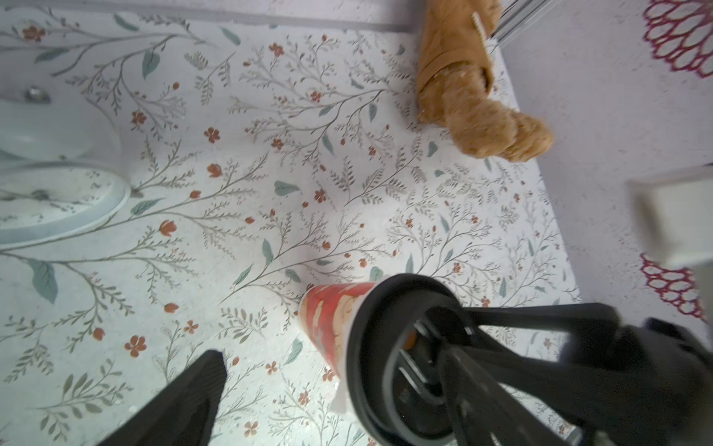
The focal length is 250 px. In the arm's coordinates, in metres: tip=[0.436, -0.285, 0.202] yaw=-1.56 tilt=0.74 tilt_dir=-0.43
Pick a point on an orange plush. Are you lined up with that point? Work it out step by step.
Orange plush: pixel (488, 129)
Spot straight below the gripper: (274, 304)
Offset right in the image: about 0.234 m
Offset up in the image: about 0.191 m
Image right, in the arm's axes = (cos(yaw), sin(yaw)) = (cos(-1.56), sin(-1.56)) = (0.011, -1.000)
Image up, in the arm's axes = (-sin(yaw), cos(yaw)) = (1.000, 0.011)
Move = offset right * image right + offset up * image up = 0.234 * (0.011, -1.000) + 0.191 * (1.000, 0.011) = (0.194, -0.232) m
Goal = tip + move = (0.436, -0.285) + (0.194, -0.232) = (0.630, -0.517) m
Length of the move = sqrt(0.194^2 + (-0.232)^2) = 0.302 m
Lined up (within 0.02 m)? 0.302 >= 0.02, so no
